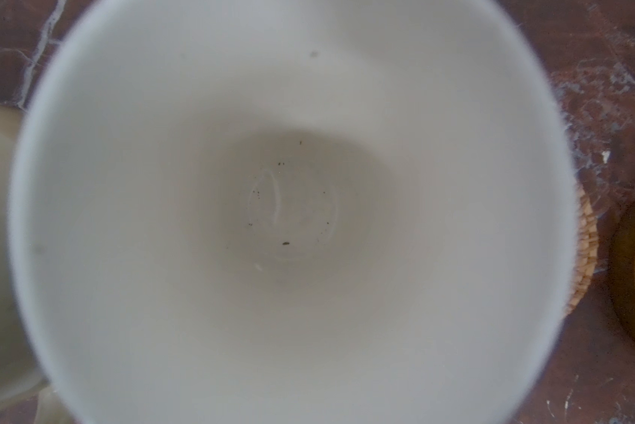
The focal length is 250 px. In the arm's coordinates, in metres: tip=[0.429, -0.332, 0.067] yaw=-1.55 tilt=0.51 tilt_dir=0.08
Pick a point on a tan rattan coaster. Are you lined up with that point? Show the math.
Tan rattan coaster: pixel (588, 239)
Going straight down, the gripper lands at: (287, 315)
Error right in the picture ≈ 0.165 m
Error up in the picture ≈ 0.042 m
Picture right, in the arm's axes = (cos(yaw), sin(yaw)) = (cos(-1.55), sin(-1.55)) = (0.021, -1.000)
Picture up, in the arm's axes = (-sin(yaw), cos(yaw)) = (1.000, 0.021)
Move = error right × picture right + error up × picture up = 0.165 × (0.021, -1.000) + 0.042 × (1.000, 0.021) = (0.045, -0.164) m
Goal = tip + move = (0.429, -0.332) + (0.045, -0.164) = (0.474, -0.496) m
Length of the move = √(0.045² + (-0.164)²) = 0.170 m
Lined up (within 0.02 m)? 0.170 ≥ 0.02, so no
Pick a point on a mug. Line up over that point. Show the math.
Mug: pixel (0, 363)
Going straight down, the gripper lands at: (287, 315)
Error right in the picture ≈ -0.073 m
Error up in the picture ≈ 0.015 m (measured parallel to the ground, though from here the point appears below the landing spot)
Picture right, in the arm's axes = (cos(yaw), sin(yaw)) = (cos(-1.55), sin(-1.55)) = (0.021, -1.000)
Picture up, in the arm's axes = (-sin(yaw), cos(yaw)) = (1.000, 0.021)
Move = error right × picture right + error up × picture up = -0.073 × (0.021, -1.000) + 0.015 × (1.000, 0.021) = (0.013, 0.073) m
Goal = tip + move = (0.429, -0.332) + (0.013, 0.073) = (0.442, -0.259) m
Length of the move = √(0.013² + 0.073²) = 0.074 m
Lined up already (within 0.02 m)? 0.074 ≥ 0.02, so no
